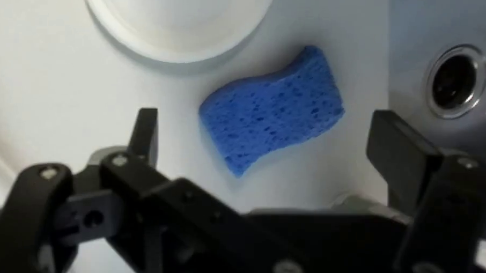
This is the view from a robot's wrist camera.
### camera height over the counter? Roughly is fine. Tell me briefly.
The camera is at 30 cm.

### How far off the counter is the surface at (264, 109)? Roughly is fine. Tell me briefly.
Its height is 2 cm.

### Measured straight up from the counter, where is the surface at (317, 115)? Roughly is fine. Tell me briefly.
Its height is 2 cm.

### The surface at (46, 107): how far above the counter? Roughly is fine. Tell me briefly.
It's 0 cm up.

